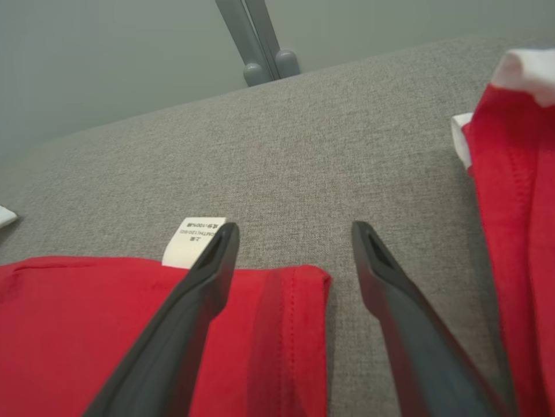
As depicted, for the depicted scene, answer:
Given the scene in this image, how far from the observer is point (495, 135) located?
0.10m

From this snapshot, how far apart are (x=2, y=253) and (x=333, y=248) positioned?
0.834ft

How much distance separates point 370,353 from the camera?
4.32 inches

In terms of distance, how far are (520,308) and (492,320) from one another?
0.100ft

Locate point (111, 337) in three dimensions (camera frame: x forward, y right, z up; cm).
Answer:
(14.2, -8.2, -6.4)

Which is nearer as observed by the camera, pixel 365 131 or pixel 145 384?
pixel 145 384

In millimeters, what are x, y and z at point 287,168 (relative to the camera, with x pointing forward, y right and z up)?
(176, 6, 25)

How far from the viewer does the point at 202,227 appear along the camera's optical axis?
16.3 centimetres

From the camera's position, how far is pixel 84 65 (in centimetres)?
51.8

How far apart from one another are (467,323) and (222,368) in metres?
0.10

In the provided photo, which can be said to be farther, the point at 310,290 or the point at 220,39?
the point at 220,39

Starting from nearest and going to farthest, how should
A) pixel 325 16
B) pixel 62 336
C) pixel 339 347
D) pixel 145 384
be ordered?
pixel 145 384, pixel 339 347, pixel 62 336, pixel 325 16

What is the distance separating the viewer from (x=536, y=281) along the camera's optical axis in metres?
0.07

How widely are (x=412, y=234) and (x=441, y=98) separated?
0.10 metres

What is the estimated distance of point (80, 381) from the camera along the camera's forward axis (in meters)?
0.13

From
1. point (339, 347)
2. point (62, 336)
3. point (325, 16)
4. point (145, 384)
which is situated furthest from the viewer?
point (325, 16)

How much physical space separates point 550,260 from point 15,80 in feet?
2.61

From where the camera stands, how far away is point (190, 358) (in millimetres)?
67

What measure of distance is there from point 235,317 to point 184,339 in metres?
0.07

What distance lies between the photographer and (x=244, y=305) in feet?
0.43

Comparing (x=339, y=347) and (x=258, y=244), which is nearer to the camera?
(x=339, y=347)

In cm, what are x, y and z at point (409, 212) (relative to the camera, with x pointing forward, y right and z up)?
(13.6, 6.4, -0.2)

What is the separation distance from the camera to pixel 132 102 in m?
0.58
